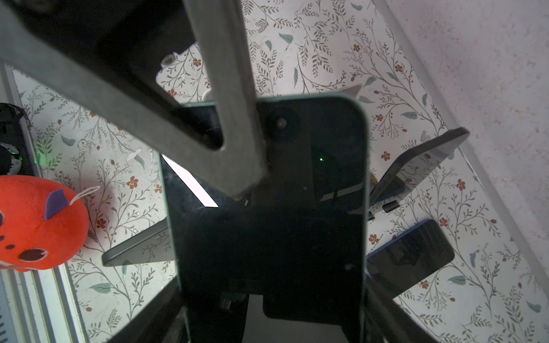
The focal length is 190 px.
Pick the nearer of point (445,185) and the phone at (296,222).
The phone at (296,222).

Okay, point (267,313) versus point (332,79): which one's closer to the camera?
Point (267,313).

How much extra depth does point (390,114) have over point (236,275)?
Approx. 29.6cm.

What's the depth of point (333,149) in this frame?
Approx. 6.1cm.

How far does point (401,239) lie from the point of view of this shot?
Approx. 32.5cm.

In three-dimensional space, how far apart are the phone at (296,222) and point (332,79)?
Approx. 37.2cm.

